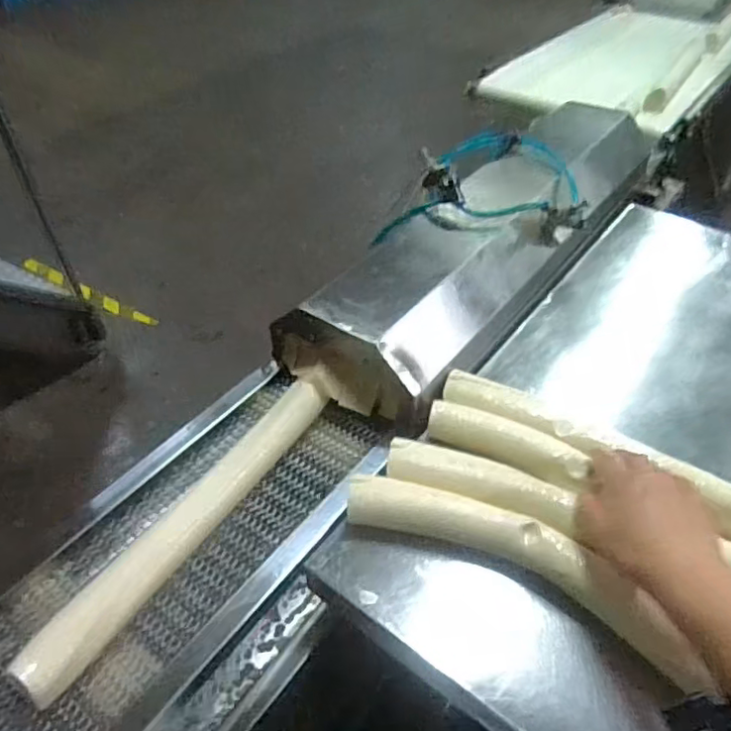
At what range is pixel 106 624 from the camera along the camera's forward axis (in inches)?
20.32

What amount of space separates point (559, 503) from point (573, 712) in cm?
16.5

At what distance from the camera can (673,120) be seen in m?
1.278

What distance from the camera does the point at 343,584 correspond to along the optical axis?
0.530 m

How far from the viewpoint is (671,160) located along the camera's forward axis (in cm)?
116.0

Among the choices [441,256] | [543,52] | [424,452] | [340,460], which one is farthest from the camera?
[543,52]

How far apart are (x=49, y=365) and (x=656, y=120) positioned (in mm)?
1977

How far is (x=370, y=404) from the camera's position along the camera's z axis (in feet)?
2.211

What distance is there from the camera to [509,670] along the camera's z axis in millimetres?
482

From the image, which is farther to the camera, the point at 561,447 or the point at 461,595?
the point at 561,447

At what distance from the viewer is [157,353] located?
247.3 centimetres

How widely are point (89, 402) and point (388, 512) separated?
1980 mm

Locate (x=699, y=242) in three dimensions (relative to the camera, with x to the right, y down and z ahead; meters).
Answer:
(0.506, -0.187, 0.914)

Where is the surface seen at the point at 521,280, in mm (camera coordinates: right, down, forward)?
(203, -110, 784)

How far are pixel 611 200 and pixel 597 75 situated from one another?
1.775 feet

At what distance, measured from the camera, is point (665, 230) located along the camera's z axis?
955mm

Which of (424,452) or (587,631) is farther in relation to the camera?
(424,452)

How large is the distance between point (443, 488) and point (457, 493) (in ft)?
0.045

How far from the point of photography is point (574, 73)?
4.378 feet

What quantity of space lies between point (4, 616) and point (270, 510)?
0.254m

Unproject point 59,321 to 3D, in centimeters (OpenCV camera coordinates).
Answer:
(-107.1, -15.4, 211.4)

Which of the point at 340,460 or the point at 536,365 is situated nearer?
the point at 340,460

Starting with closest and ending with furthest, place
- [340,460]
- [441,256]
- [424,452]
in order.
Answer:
[424,452]
[340,460]
[441,256]
